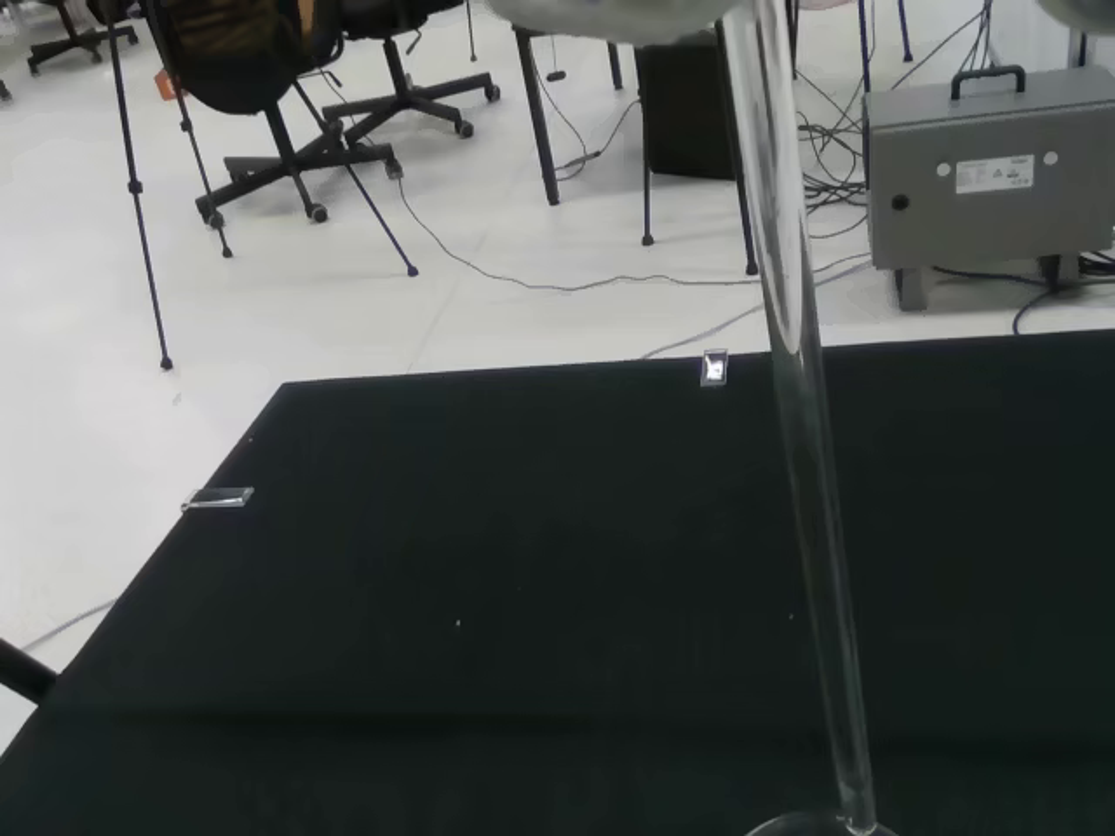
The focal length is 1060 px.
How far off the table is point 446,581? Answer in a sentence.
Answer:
Measured up from the table, point 446,581 is at 0 mm.
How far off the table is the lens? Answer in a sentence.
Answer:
The lens's height over the table is 391 mm.
